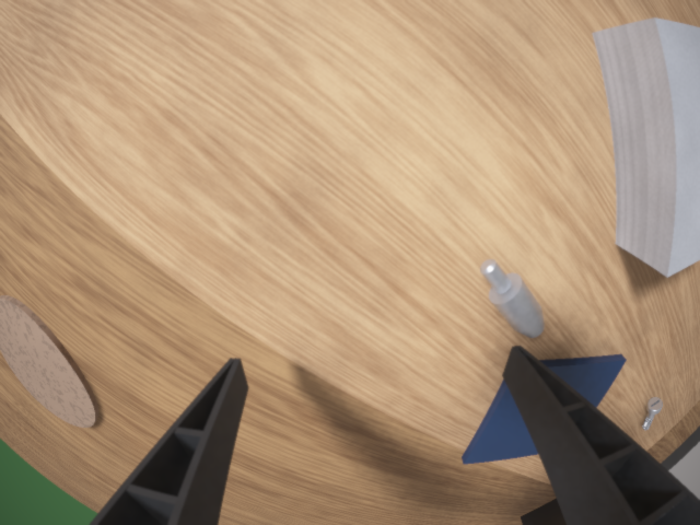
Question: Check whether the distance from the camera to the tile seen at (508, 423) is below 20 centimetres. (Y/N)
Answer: Y

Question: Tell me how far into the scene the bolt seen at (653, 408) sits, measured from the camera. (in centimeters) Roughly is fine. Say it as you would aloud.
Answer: twelve centimetres

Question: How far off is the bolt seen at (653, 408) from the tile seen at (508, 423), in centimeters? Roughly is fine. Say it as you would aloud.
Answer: twelve centimetres

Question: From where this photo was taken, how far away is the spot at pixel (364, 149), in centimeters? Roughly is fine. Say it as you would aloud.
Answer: eight centimetres

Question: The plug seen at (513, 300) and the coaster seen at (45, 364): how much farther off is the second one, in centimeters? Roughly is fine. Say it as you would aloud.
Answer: three centimetres

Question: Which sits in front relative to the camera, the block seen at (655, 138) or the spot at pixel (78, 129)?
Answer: the block seen at (655, 138)

